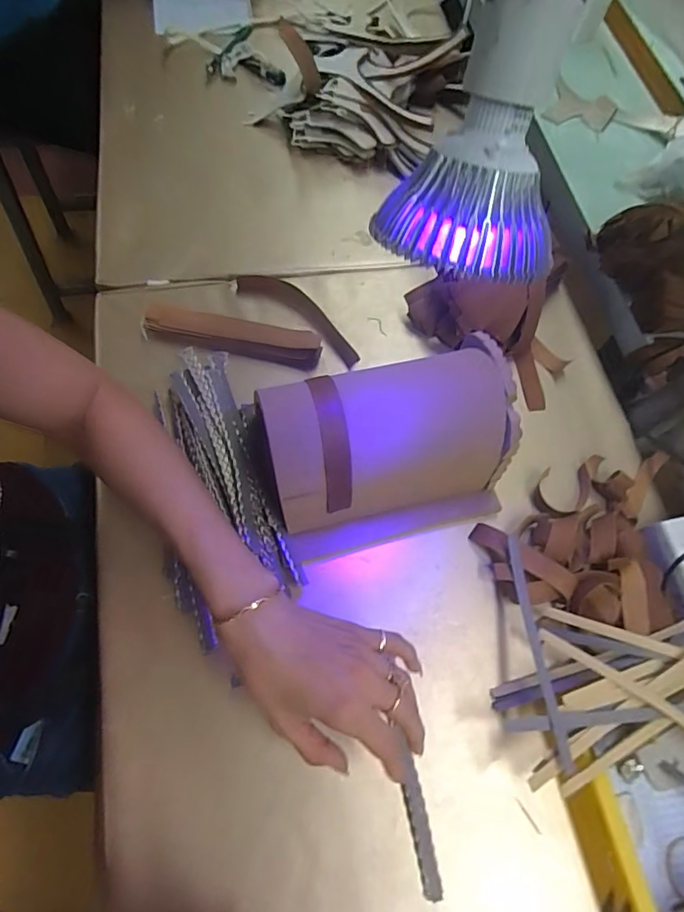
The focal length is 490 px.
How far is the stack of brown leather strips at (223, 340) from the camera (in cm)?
50.0
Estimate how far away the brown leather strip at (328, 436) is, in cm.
38.7
